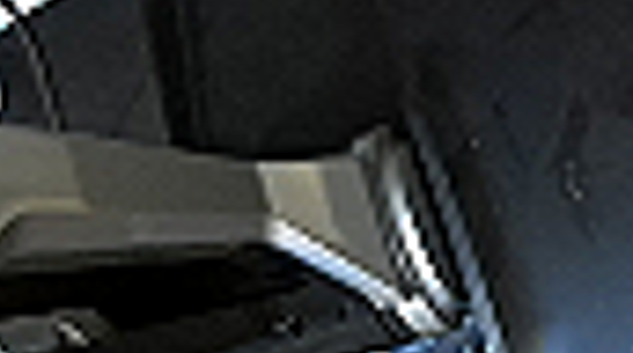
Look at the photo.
what is distance of the surface at column 452, row 40 to the camera
(Unit: metres) Number only.
0.417
Looking at this photo, would you say the surface at column 540, row 216 is nearer to the camera than the surface at column 99, row 202?
No
For this image, determine the depth of the surface at column 364, row 143. (Unit: metres) Number only.
0.353
Find the distance between the surface at column 187, row 47 and the camera. (Unit: metres) Number only.
0.559
Give the 3D distance separating the surface at column 452, row 40 and the surface at column 577, row 268. (Unit: metres) Number only.
0.166
